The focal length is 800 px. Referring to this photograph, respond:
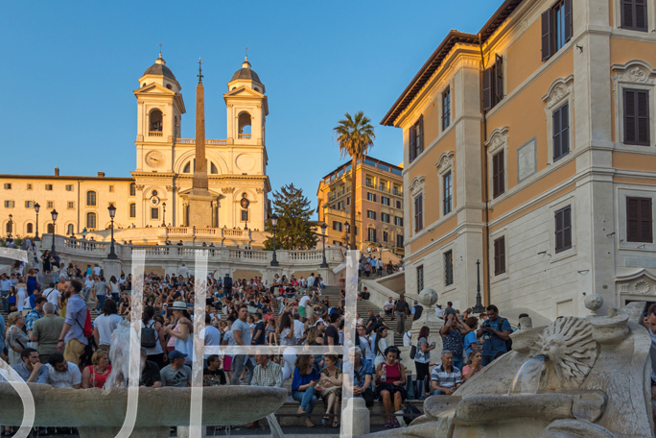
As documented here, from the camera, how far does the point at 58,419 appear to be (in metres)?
5.08

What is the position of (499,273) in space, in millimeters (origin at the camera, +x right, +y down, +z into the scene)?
(5988, 1895, 27596)

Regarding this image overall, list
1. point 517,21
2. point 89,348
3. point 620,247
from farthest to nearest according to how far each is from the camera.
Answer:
point 517,21
point 620,247
point 89,348

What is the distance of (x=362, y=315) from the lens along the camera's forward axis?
28753 mm

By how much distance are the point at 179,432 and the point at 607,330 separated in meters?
4.31

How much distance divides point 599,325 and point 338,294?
3023 cm

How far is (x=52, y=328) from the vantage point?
1128 centimetres

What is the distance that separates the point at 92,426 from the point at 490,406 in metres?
2.76

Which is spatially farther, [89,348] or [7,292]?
[7,292]

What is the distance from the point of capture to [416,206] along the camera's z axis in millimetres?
35755

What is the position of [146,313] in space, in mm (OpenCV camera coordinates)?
(-2617, 1364, 11582)

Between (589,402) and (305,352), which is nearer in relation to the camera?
(589,402)

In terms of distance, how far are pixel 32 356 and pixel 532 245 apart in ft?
60.8

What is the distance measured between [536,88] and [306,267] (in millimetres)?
30095

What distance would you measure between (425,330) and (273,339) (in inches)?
148

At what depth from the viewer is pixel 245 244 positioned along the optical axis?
3081 inches

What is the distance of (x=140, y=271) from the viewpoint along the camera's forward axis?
9428 millimetres

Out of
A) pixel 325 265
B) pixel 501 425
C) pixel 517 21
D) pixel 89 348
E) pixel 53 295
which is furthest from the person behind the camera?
pixel 325 265

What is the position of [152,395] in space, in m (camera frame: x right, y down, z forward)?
(-1.07, 1.07, 4.89)

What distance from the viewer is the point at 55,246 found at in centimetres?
4828

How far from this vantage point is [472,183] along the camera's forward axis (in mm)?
29329

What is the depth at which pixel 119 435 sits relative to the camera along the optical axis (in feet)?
17.5

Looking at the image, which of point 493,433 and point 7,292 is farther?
point 7,292
